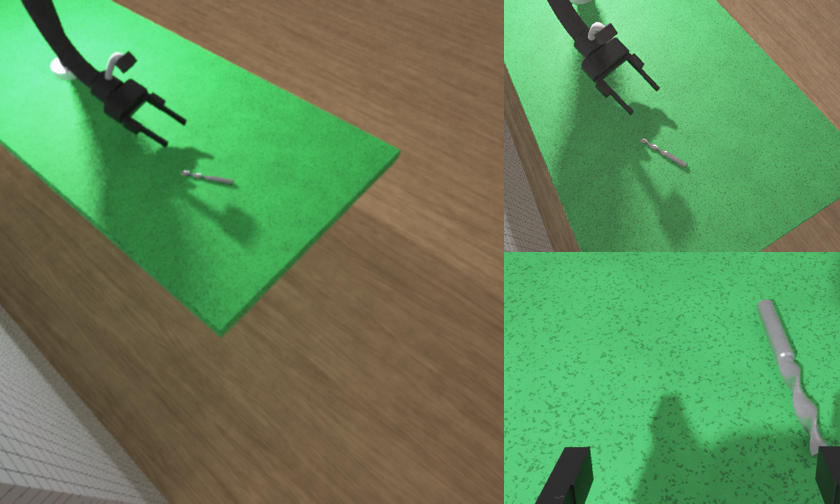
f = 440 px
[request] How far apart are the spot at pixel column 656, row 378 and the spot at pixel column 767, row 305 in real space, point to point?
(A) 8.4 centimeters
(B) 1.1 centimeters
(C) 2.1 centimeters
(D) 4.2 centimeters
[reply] A
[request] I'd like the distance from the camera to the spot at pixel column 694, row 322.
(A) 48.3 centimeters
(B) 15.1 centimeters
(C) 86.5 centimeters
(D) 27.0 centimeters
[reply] D
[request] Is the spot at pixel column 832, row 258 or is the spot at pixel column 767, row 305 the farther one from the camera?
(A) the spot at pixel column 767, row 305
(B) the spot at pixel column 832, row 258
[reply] B
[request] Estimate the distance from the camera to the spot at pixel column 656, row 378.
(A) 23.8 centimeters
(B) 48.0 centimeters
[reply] A
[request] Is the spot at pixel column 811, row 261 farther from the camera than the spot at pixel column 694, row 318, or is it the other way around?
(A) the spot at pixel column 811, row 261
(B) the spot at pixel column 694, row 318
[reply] A
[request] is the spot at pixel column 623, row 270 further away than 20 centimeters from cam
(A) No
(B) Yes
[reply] B
